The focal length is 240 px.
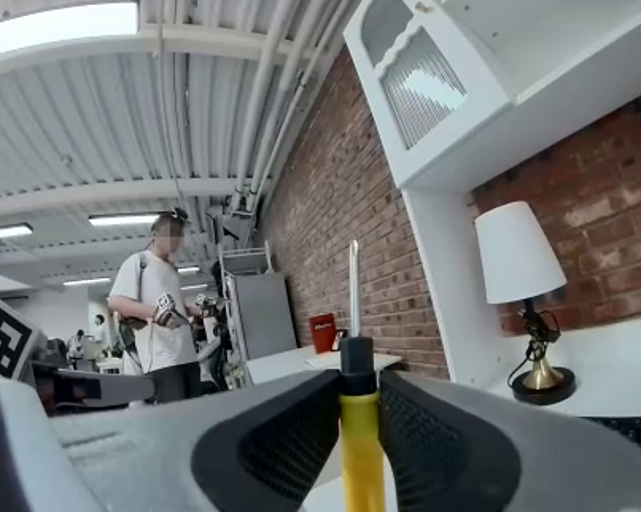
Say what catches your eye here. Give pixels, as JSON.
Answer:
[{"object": "screwdriver", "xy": [363, 488]}]

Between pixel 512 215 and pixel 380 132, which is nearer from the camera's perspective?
pixel 512 215

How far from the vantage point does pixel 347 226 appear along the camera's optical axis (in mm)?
1375

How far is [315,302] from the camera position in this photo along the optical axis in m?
1.95

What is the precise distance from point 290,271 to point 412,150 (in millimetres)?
2162

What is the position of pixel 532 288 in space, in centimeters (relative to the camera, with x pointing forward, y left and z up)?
(30.4, -34.8, -5.6)

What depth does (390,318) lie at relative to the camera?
1.09 meters

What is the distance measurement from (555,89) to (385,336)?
1.14 meters

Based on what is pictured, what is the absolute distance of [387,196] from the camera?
40.66 inches

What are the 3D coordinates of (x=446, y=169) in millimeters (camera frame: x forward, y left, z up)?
(461, -270, 193)

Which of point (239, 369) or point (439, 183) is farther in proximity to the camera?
point (239, 369)

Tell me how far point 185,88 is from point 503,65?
2.27 meters

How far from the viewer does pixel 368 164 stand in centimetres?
113.4

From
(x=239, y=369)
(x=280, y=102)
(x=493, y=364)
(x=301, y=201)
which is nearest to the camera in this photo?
(x=493, y=364)

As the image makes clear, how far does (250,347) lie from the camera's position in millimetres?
2209

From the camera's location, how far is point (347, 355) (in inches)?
4.23

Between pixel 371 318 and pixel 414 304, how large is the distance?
349 millimetres

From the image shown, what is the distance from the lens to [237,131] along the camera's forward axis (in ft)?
7.61
